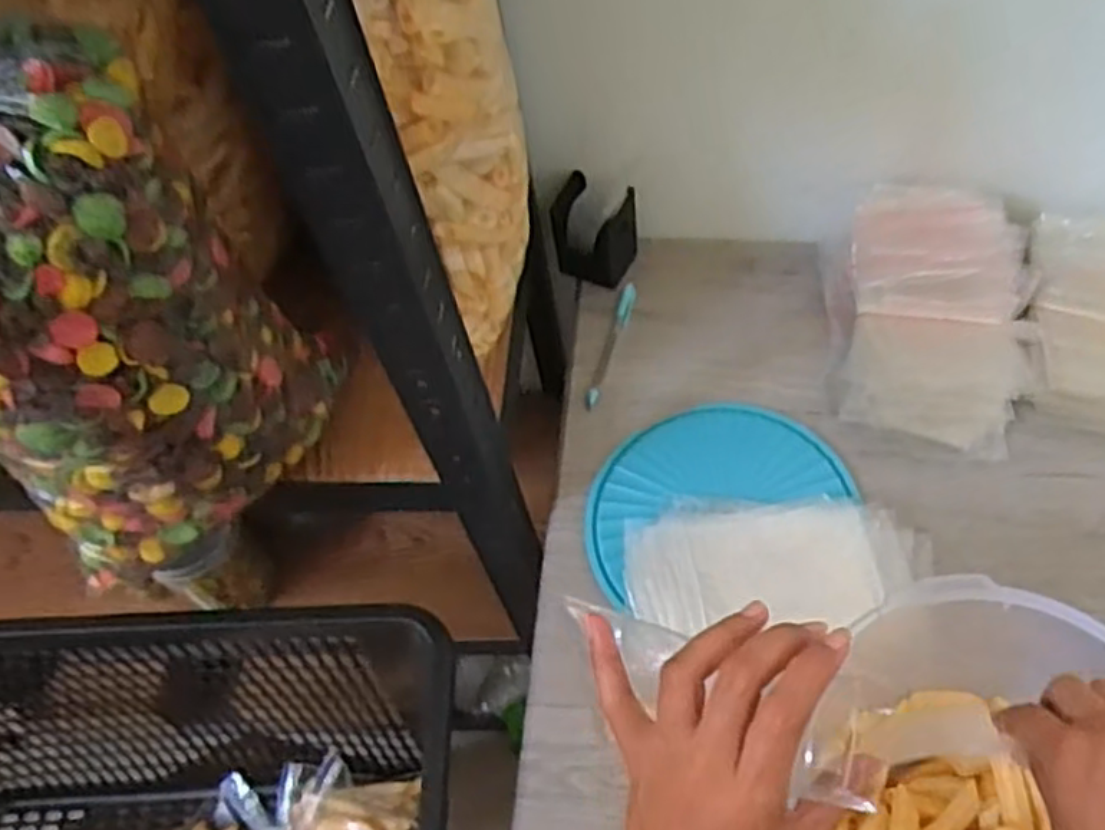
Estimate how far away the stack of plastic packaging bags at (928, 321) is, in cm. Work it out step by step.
Edge pixels: (932, 184), (933, 441)
Physical size ≈ 20.9 cm
Size in the image = √((933 - 932)² + (441 - 184)²) = 257 px
Focal length ≈ 900 px
Depth = focal length × physical size / size in the image = 900 × 20.9 / 257 = 73.2 cm
